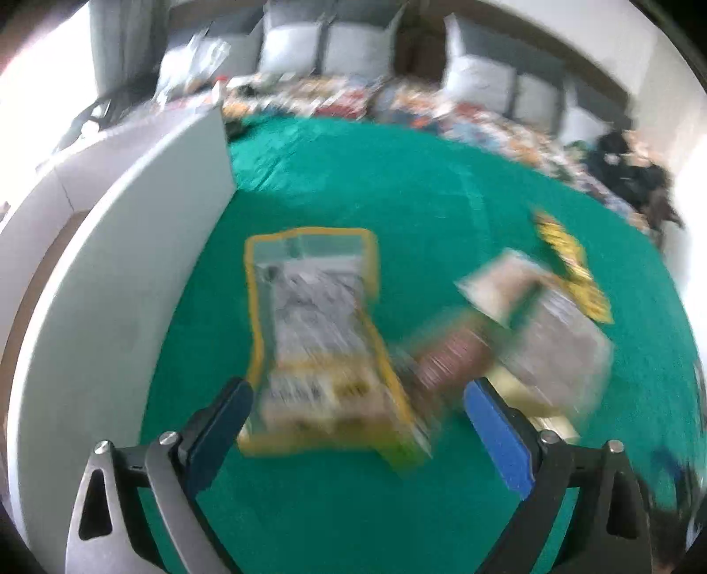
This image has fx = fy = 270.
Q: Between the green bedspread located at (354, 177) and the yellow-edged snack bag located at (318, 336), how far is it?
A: 0.202 metres.
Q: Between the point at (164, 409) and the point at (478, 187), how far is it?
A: 0.392 metres.
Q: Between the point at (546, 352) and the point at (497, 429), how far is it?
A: 0.089 metres.
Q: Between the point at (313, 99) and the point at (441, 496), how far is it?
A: 0.881 metres.
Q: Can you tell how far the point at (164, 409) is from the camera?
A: 0.136 metres.
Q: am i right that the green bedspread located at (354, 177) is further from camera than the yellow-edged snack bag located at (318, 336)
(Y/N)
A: Y.
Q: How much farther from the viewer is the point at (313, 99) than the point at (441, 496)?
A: 0.493 metres.
